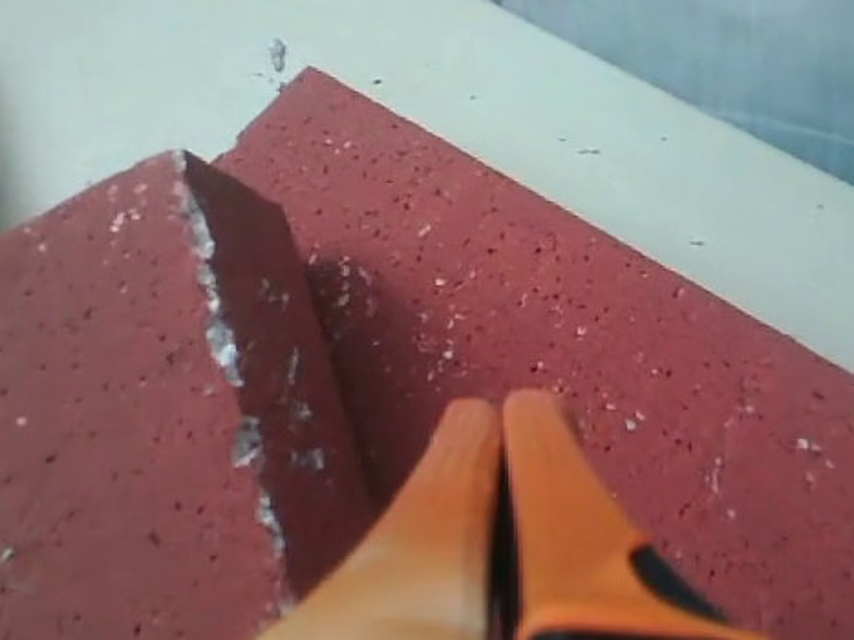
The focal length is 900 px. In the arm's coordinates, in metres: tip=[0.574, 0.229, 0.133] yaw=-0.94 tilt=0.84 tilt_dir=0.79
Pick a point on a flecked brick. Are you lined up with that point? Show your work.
Flecked brick: at (138, 426)
Where the gripper would land if lowered straight down: (590, 581)
Gap right in the picture ≈ -0.080 m
Gap up in the picture ≈ 0.019 m
Picture right, in the arm's axes = (cos(yaw), sin(yaw)) = (cos(-0.94), sin(-0.94)) = (0.590, -0.808)
Picture up, in the arm's axes = (-sin(yaw), cos(yaw)) = (0.808, 0.590)
Move = gap right × picture right + gap up × picture up = -0.080 × (0.590, -0.808) + 0.019 × (0.808, 0.590) = (-0.032, 0.076) m
New position = tip + move = (0.574, 0.229) + (-0.032, 0.076) = (0.542, 0.305) m
Length of the move = √((-0.032)² + 0.076²) = 0.082 m
Lined up (within 0.02 m)? 0.082 ≥ 0.02, so no
